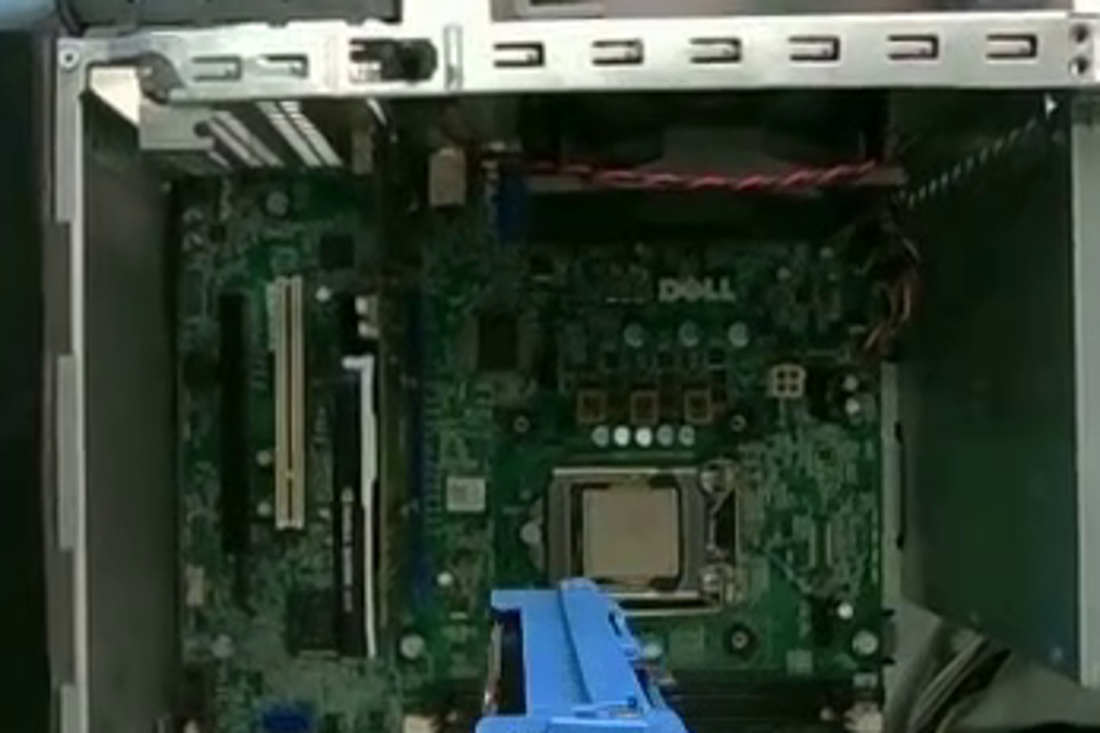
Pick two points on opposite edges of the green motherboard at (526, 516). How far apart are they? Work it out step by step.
True size ~ 24.2 cm
Opposite edges: (182, 523), (883, 510)
Size in the image = sqrt((883 - 182)**2 + (523 - 510)**2) = 701 px
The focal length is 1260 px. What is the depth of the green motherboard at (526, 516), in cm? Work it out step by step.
Depth = focal length * true size / size in the image = 1260 * 24.2 / 701 = 43.5 cm
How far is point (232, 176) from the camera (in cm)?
43.6
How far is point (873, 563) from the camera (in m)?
0.431
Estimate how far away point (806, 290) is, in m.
0.431
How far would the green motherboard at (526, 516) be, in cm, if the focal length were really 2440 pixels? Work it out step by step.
Depth = focal length * true size / size in the image = 2440 * 24.2 / 701 = 84.2 cm
